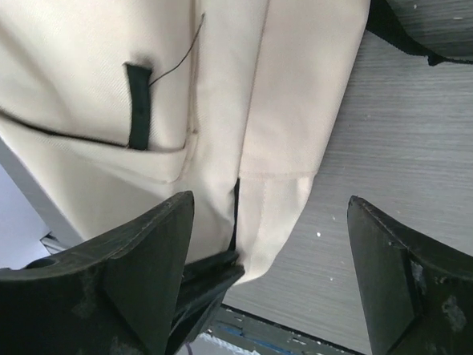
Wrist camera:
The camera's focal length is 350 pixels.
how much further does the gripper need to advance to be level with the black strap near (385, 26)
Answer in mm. Depth-wise, along the approach, the black strap near (385, 26) lies in front of the fingers by 90 millimetres.
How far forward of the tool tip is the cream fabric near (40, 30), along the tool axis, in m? Depth-wise, along the approach, the cream fabric near (40, 30) lies in front of the fingers by 0.070 metres.
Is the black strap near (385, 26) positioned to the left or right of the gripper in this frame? The side of the gripper that the black strap near (385, 26) is on is the right.
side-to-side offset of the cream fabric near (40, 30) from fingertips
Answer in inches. Compared with the fingertips, the cream fabric near (40, 30) sits off to the side by 4.3 inches to the left.
